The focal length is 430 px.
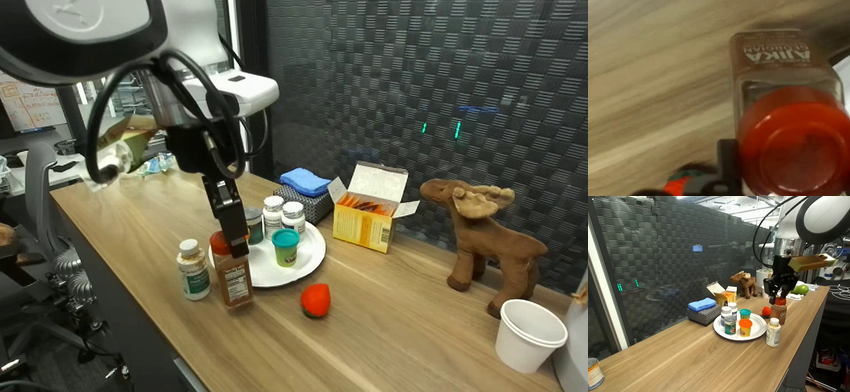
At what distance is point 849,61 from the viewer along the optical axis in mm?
255

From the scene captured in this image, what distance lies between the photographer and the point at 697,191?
0.435 ft

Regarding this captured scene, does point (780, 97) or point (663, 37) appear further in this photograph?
point (663, 37)

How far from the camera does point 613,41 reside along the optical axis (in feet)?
0.901

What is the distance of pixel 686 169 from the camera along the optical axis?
0.315 meters

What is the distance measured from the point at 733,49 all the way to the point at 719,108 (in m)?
0.093

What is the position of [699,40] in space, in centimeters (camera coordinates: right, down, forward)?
(-1.2, -3.7, 27.3)

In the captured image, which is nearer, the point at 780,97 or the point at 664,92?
the point at 780,97

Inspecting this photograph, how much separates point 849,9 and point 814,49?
84 mm

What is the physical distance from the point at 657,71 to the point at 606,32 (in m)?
0.041

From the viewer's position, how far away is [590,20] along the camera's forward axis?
270 mm

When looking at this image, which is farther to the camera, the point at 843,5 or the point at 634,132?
the point at 634,132

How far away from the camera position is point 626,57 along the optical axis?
279mm

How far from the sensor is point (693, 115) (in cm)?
29.6

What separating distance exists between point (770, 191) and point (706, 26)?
14.5 cm

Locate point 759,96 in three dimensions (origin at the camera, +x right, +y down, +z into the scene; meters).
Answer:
(0.015, -0.001, 0.157)

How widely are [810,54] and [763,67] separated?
0.025 metres

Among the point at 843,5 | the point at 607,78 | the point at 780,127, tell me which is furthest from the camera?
the point at 607,78

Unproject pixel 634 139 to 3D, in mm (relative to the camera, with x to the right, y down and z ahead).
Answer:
(-61, 30, 305)

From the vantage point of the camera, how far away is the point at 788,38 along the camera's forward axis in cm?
21.2

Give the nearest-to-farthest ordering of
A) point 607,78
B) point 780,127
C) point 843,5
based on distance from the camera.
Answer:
point 780,127 < point 843,5 < point 607,78

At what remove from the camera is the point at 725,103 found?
29.2 centimetres

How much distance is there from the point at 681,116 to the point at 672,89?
0.022 meters
